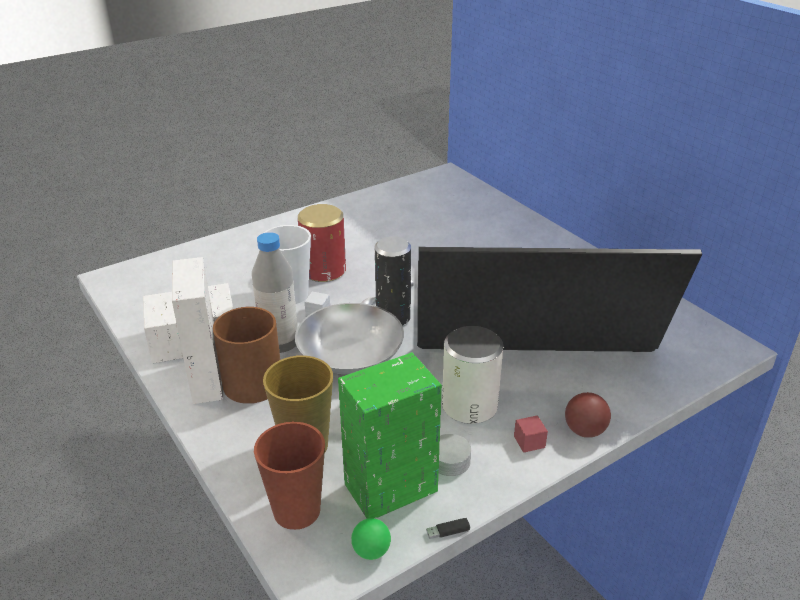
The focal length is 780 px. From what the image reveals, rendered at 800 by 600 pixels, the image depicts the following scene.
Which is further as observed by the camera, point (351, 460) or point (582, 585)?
point (582, 585)

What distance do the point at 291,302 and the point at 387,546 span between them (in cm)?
40.3

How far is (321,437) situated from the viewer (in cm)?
85.5

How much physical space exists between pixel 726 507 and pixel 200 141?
120.67 inches

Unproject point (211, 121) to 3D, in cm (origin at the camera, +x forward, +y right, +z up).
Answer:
(395.7, -95.1, 90.0)

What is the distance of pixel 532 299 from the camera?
1.044 meters

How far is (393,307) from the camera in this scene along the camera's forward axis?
1164 millimetres

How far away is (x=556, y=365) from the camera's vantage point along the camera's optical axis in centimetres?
111.7

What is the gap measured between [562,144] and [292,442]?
0.766 metres

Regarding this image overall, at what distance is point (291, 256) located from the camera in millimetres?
1180

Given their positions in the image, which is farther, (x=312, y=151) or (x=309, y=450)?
(x=312, y=151)

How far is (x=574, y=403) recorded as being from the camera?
3.213 ft

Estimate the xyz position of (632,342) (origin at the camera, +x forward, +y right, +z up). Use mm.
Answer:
(1122, 333, -61)

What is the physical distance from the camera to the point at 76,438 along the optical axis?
2.126m

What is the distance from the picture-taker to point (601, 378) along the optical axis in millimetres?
1093

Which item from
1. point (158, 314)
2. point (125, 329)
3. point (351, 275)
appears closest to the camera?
point (158, 314)

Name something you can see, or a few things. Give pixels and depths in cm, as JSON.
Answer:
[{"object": "bottle", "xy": [275, 288], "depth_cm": 107.8}, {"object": "mug", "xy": [245, 357], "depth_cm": 100.7}]

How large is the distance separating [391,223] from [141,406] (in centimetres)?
114.7
